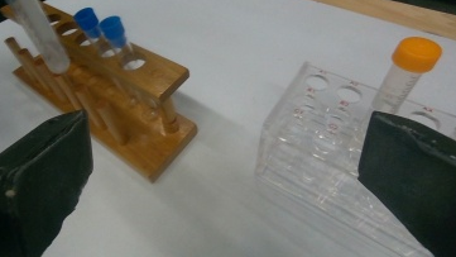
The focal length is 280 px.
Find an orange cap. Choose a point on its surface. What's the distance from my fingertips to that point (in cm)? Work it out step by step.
Where the fingertips would meet: at (218, 120), depth ≈ 11.2 cm
Orange cap: at (417, 52), depth ≈ 15.3 cm
Forward = object depth − fingertip depth = 15.3 − 11.2 = 4.1 cm
Right of the fingertips ≈ 11.5 cm
Down from the fingertips ≈ -3.6 cm
Straight-line distance = √(forward² + right² + down²) = √(4.1² + 11.5² + (-3.6)²) = 12.7 cm
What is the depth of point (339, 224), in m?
0.210
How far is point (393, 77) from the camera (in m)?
0.169
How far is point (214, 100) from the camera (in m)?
0.302
